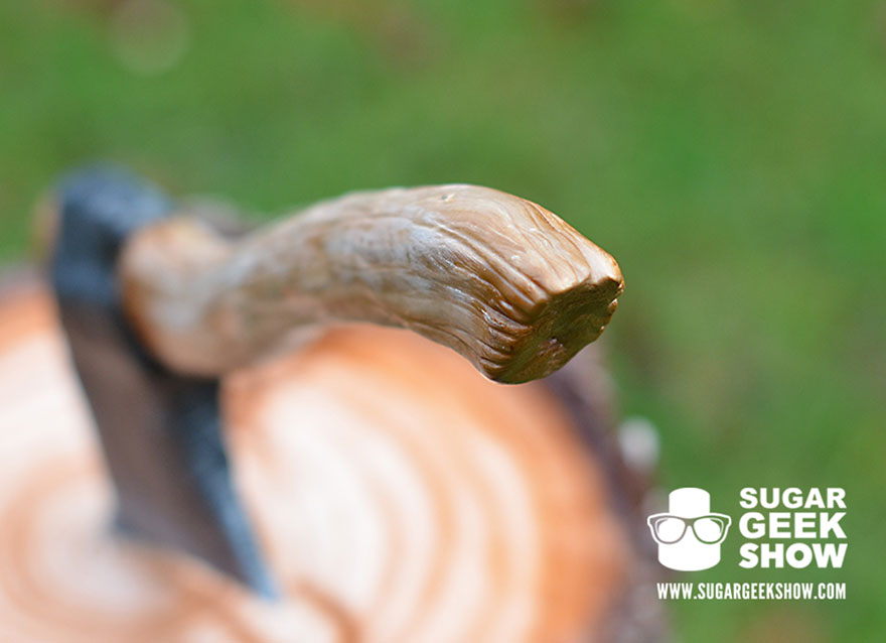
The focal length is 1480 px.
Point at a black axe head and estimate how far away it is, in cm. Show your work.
Location: (145, 391)
Opposite edges: (69, 176), (266, 597)
Size in pixels = sqrt((266 - 69)**2 + (597 - 176)**2) = 465 px
Real size ~ 13.0 cm
Depth = focal length * real size / size in pixels = 1480 * 13.0 / 465 = 41.4 cm
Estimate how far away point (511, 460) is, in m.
0.485
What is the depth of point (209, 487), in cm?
42.0
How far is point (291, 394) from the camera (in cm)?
49.8
